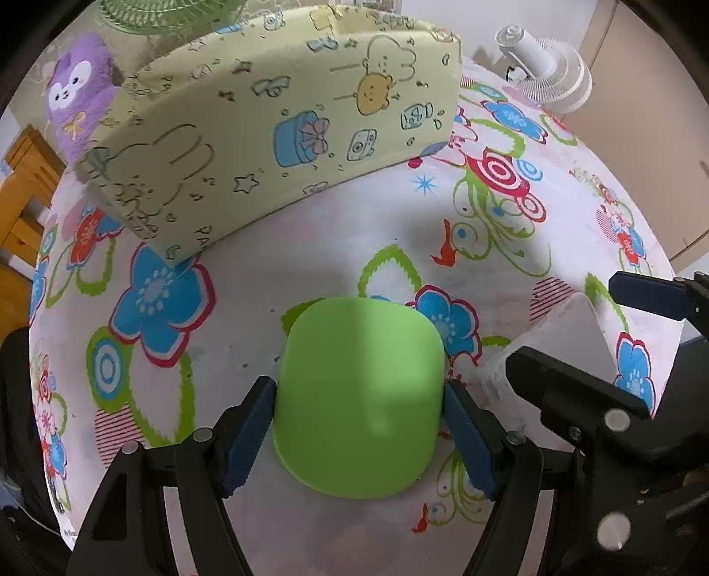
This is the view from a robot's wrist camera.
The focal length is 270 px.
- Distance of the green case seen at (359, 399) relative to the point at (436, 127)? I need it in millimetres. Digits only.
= 163
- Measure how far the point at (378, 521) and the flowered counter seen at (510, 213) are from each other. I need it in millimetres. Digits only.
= 203
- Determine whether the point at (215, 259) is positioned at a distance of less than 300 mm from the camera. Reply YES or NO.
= YES
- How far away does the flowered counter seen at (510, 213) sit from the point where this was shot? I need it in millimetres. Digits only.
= 160
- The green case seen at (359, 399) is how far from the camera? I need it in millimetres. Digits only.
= 107
